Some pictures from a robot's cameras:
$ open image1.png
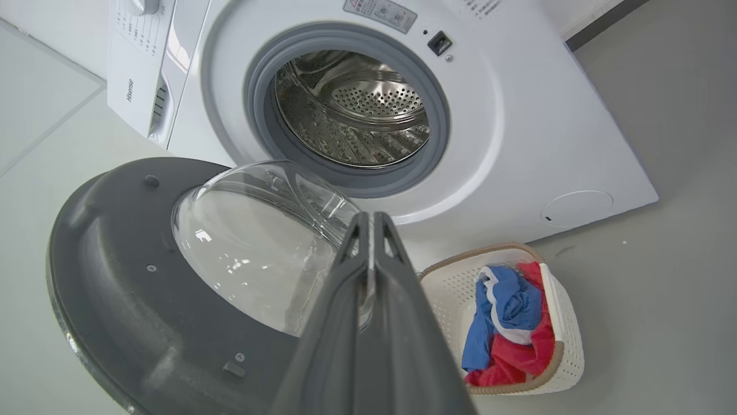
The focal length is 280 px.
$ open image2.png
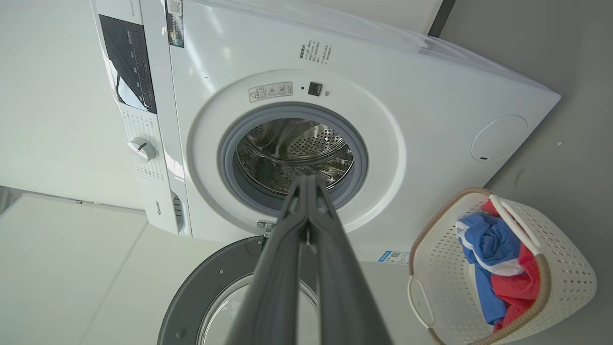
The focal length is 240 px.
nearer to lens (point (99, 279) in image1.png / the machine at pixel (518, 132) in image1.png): point (99, 279) in image1.png
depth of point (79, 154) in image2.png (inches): 46.4
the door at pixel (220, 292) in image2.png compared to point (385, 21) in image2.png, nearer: door at pixel (220, 292) in image2.png
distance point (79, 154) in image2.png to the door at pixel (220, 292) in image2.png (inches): 46.9
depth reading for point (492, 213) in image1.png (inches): 21.8
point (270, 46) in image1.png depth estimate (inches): 15.2
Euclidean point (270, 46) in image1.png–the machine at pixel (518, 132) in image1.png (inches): 14.3
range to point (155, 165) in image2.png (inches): 21.1
